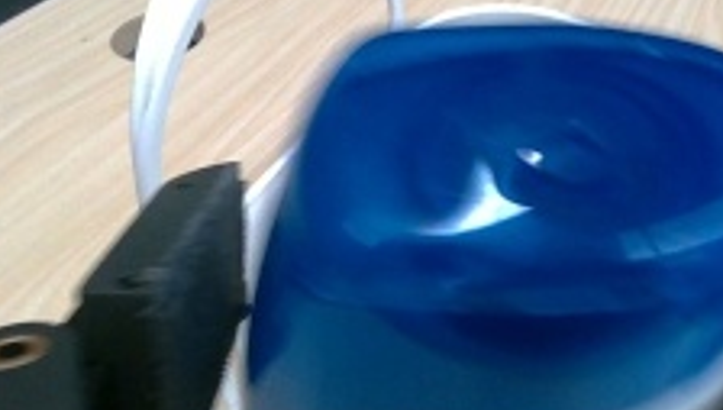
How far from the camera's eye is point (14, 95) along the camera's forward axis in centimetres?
34.0

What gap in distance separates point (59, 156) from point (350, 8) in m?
0.173

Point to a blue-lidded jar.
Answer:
[521,250]

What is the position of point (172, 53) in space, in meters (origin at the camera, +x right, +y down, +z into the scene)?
(-0.030, -0.024, 0.112)

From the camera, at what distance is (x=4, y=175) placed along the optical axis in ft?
0.990

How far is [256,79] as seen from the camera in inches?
13.59

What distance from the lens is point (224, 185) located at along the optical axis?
9.2 centimetres

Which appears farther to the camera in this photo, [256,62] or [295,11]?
[295,11]

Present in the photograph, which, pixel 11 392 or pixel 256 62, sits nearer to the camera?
pixel 11 392

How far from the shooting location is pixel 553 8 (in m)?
0.382

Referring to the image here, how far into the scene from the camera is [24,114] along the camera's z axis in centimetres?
33.1

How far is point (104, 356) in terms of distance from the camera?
71 millimetres

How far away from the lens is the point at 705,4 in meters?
0.380

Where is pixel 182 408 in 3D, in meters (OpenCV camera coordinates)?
(-0.019, 0.021, 0.074)

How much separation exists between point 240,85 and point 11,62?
12.3 cm

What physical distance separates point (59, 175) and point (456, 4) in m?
0.224

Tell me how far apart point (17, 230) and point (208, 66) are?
0.123 metres

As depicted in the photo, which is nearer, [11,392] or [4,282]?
[11,392]
